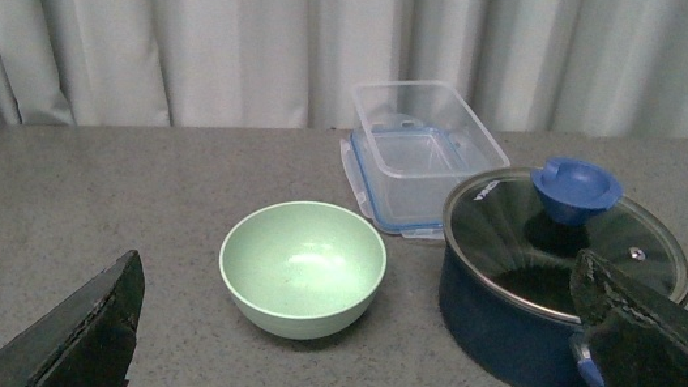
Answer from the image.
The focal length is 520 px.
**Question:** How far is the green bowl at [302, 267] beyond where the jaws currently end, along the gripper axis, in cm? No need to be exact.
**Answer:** About 28 centimeters

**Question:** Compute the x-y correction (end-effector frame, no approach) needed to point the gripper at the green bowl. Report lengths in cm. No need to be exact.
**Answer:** Left by 1 centimeter / down by 27 centimeters

